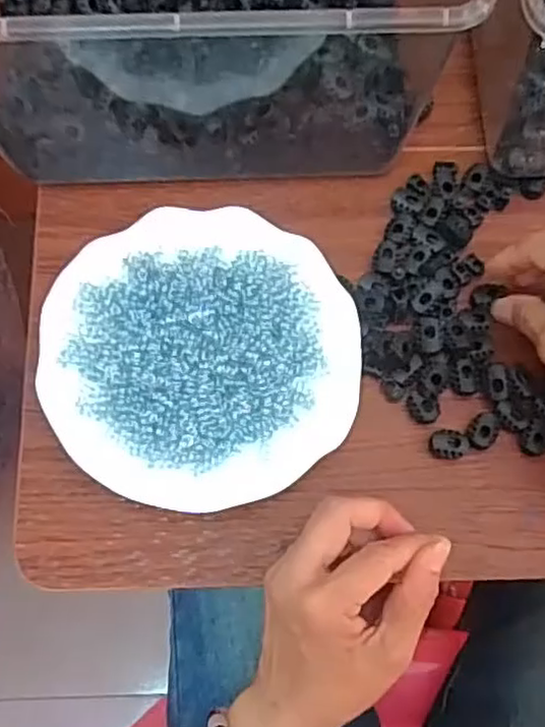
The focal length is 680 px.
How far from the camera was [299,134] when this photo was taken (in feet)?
1.401

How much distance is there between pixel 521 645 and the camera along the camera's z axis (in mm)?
481

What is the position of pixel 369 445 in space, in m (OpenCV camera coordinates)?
(0.060, 0.053, 0.411)

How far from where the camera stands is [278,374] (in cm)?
40.1

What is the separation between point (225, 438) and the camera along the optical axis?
0.391m

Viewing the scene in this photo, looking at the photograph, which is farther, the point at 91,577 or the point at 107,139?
the point at 107,139

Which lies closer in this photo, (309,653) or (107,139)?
(309,653)

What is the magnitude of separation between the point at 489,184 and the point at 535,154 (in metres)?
0.032

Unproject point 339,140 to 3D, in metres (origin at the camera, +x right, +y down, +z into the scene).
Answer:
(0.041, -0.131, 0.431)

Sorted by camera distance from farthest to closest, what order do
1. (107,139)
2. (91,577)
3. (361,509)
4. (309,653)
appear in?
(107,139) > (91,577) > (361,509) > (309,653)

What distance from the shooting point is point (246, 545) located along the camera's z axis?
0.395 m

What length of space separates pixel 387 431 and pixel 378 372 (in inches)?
1.44

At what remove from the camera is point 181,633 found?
0.481 metres

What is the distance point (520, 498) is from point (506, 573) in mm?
45

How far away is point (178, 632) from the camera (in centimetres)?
48.2

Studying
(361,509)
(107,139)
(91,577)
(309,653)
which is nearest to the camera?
(309,653)

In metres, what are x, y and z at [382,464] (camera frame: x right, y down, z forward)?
(0.068, 0.063, 0.407)

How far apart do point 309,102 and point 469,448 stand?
8.77 inches

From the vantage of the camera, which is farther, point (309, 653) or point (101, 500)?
point (101, 500)

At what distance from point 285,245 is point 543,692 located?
36.6 centimetres

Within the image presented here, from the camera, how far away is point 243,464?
0.386 m

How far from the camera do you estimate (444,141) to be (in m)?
0.476

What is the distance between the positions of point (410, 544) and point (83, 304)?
0.235 m
